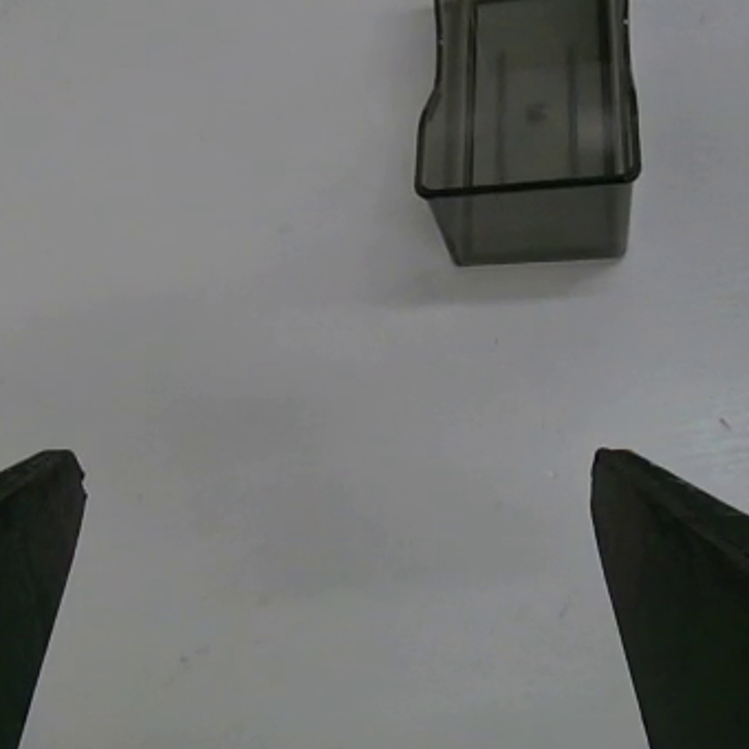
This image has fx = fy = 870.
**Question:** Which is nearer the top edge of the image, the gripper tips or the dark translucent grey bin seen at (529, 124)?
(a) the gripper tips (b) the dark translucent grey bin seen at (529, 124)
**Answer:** b

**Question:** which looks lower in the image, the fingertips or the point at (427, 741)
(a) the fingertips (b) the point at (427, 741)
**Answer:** b

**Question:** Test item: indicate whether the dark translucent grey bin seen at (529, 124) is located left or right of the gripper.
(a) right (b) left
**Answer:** a

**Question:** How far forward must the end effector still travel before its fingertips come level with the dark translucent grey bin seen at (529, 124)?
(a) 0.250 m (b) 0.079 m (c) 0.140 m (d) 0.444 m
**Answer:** a

